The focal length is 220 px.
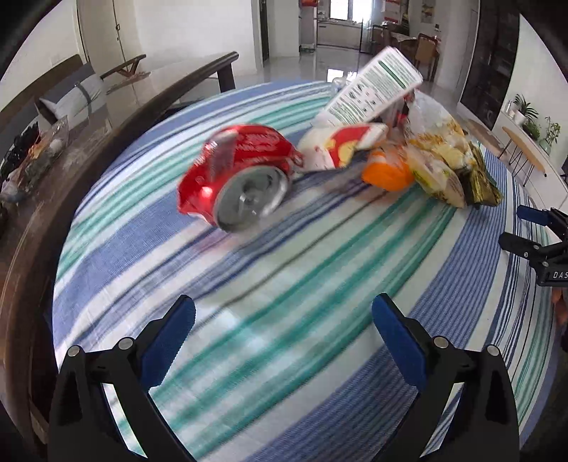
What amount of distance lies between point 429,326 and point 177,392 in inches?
6.15

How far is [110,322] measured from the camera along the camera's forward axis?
0.110 metres

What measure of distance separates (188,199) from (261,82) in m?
2.151

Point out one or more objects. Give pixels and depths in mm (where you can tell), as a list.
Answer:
- crushed red can (238, 178): 127 mm
- orange wrapper (387, 171): 148 mm
- white milk carton (373, 89)
- red-and-white wrapper (341, 146): 153 mm

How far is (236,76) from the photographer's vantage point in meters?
1.890

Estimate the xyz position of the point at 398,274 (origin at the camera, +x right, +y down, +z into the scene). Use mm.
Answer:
(76, 24, 128)

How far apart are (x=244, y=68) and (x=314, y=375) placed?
8.668ft

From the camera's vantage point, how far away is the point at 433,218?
6.06 inches

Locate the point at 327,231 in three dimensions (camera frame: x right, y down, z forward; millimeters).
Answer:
(30, -5, 148)

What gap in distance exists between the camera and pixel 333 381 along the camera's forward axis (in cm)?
9.5

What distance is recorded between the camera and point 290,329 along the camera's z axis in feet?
0.369

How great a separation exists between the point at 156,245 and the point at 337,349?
14.3cm

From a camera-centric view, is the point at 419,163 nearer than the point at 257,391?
No

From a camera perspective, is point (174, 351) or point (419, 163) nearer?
point (174, 351)

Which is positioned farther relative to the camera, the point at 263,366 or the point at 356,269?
the point at 356,269

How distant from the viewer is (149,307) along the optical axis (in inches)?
4.65

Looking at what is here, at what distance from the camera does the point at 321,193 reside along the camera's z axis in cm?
16.9

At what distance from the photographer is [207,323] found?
0.375ft
